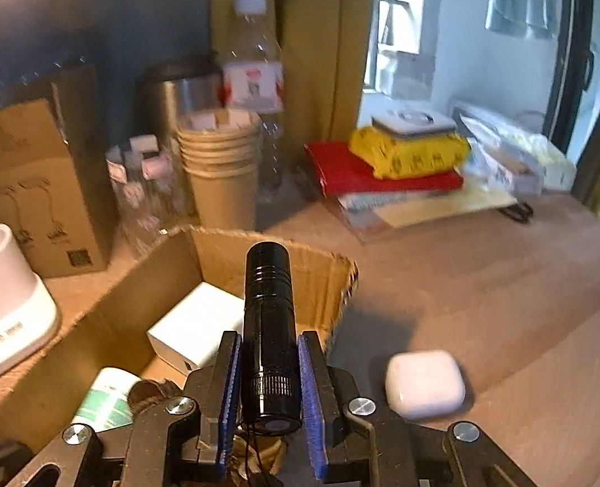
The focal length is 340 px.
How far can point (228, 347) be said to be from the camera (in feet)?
0.355

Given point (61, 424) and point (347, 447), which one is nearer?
point (347, 447)

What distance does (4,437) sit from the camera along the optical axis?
0.101m

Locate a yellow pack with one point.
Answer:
(408,153)

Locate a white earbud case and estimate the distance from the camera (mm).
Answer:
(425, 385), 188 mm

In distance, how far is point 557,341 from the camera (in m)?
0.231

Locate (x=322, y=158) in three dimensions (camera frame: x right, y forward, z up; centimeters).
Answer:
(2.7, 39.9, 10.1)

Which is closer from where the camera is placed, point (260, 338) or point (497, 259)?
point (260, 338)

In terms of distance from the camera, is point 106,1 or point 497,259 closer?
point 106,1

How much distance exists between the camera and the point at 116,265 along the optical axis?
0.962 ft

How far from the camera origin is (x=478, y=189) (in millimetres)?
412

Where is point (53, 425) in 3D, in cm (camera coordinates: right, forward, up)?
(-13.1, 13.1, -9.9)

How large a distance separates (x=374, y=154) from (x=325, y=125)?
9.6 cm

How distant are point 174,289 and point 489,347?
0.244m

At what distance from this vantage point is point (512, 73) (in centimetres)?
157.9

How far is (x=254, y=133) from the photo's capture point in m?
0.269

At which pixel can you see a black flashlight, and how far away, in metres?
(268, 321), 0.124 metres

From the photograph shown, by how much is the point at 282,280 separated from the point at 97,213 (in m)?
0.226

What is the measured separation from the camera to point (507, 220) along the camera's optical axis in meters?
0.378

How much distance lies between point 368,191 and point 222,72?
0.646ft
